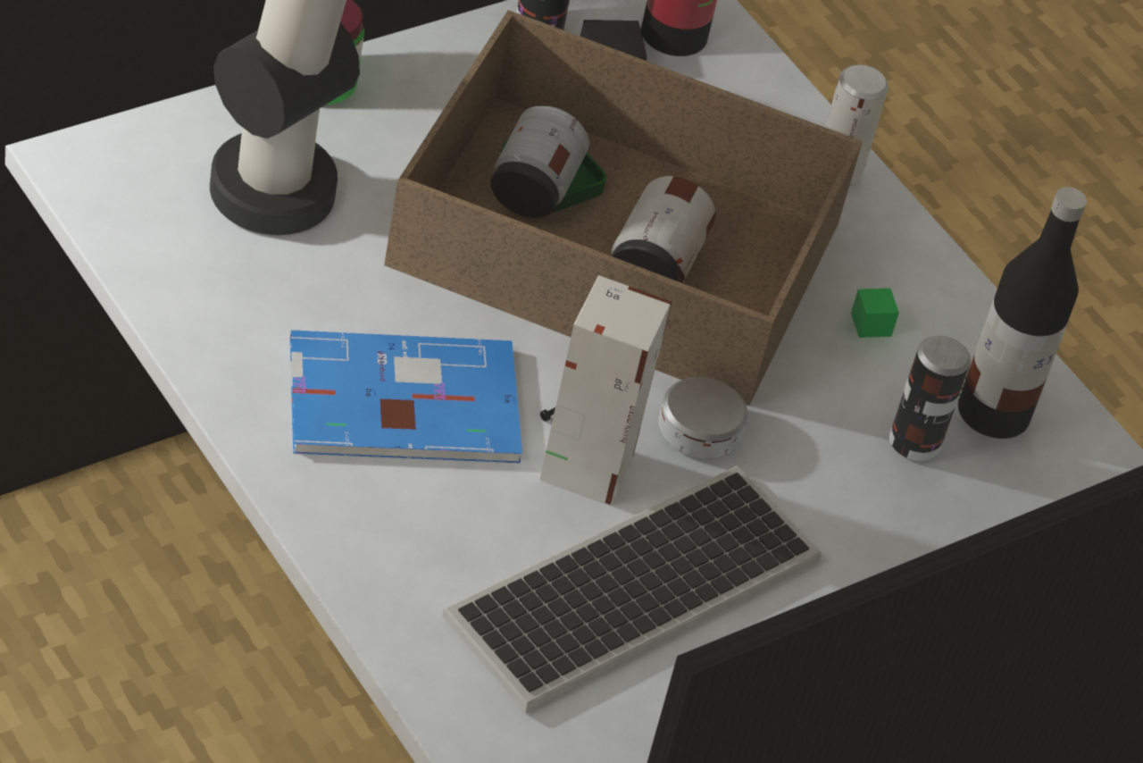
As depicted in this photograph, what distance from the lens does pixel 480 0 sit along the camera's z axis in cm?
404.8

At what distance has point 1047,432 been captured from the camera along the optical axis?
335.0cm

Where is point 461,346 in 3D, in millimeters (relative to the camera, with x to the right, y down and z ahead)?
(-110, -35, 3287)

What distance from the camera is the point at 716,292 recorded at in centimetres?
341.2

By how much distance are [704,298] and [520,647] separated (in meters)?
0.422

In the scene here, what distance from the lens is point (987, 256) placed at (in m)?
4.804

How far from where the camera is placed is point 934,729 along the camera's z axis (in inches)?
108.99

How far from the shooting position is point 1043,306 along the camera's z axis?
10.496ft

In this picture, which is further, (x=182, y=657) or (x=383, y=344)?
(x=182, y=657)

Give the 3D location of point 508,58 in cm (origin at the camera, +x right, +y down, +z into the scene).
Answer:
(-6.7, -34.4, 352.2)

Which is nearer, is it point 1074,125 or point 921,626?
point 921,626

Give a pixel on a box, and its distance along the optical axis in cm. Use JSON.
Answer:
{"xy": [604, 389], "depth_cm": 308.8}

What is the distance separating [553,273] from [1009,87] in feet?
6.381

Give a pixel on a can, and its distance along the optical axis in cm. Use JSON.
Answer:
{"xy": [703, 417], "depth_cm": 324.3}

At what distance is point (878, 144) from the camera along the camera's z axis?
16.197 feet

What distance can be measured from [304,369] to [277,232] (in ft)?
0.647

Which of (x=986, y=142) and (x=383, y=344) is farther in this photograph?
(x=986, y=142)

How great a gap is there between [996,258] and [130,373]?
4.394 ft

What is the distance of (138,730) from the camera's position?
3996 millimetres
